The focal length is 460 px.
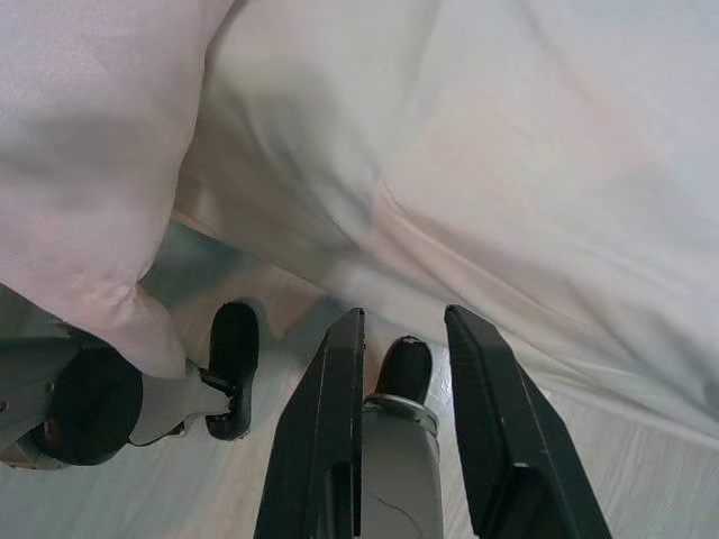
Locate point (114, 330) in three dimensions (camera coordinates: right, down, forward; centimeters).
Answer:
(-8.5, 2.4, 15.4)

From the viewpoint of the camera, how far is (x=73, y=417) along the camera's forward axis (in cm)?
30.2

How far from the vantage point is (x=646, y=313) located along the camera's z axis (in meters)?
0.17

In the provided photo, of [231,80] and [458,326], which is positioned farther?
[231,80]

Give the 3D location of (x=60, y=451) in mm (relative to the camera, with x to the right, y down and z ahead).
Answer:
(-202, 127, 300)

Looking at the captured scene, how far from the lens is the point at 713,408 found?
0.20 metres

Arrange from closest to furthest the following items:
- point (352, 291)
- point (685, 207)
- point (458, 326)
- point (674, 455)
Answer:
1. point (458, 326)
2. point (685, 207)
3. point (352, 291)
4. point (674, 455)

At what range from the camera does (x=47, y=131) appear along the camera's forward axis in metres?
0.11

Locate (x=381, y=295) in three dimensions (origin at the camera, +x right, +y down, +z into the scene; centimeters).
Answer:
(1.1, 2.0, 25.9)

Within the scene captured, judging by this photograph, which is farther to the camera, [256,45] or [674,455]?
[674,455]

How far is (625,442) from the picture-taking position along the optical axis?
2.055 feet

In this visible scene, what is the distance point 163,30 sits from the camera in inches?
4.79

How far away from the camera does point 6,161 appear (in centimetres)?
10.8

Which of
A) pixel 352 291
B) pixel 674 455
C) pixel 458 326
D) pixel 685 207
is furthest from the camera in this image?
pixel 674 455

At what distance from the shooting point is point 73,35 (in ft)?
0.35

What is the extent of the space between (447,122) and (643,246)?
86 millimetres

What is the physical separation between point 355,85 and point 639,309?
0.462 feet

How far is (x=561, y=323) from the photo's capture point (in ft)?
0.65

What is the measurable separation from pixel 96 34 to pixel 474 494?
0.13 meters

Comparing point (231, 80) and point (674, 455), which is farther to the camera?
point (674, 455)

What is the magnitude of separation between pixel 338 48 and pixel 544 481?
168 millimetres

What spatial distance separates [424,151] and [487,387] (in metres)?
0.12

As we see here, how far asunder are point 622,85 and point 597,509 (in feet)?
0.54
